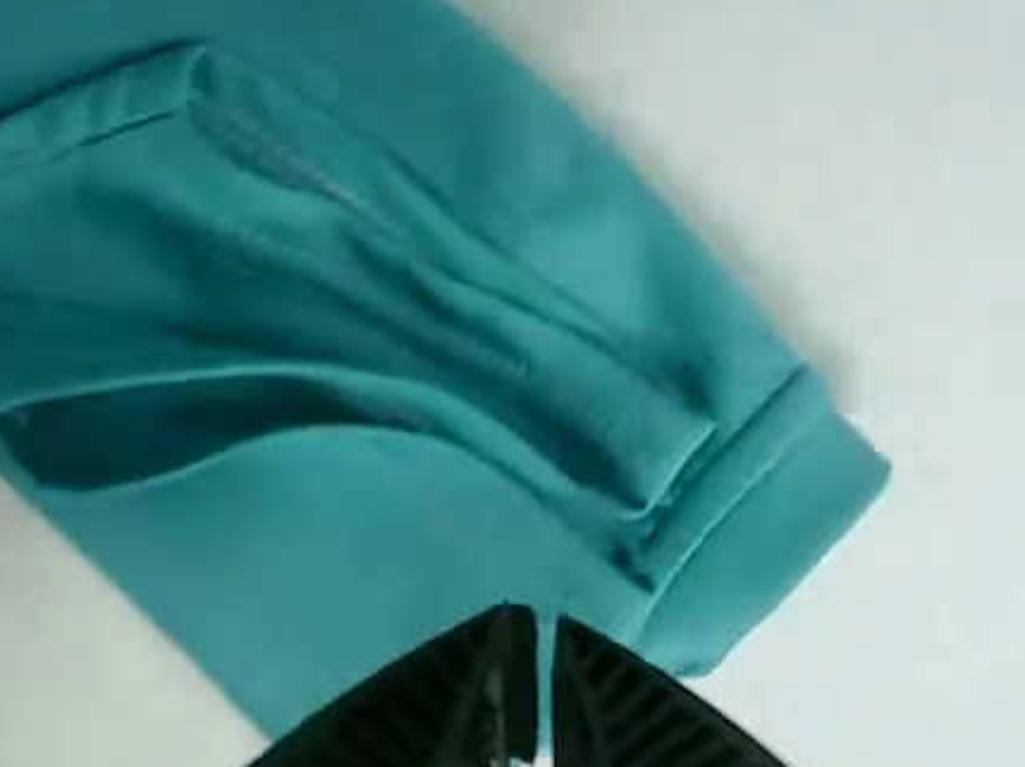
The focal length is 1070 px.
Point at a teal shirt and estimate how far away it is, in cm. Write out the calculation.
Location: (189, 213)
Opposite edges: (60, 529), (490, 42)
Apparent size = sqrt((490 - 60)^2 + (529 - 42)^2) = 650 px
Real size ≈ 11.7 cm
Distance = focal length * real size / apparent size = 1070 * 11.7 / 650 = 19.3 cm
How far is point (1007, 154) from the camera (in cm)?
18.6
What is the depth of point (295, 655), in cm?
21.1
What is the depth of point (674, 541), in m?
0.197
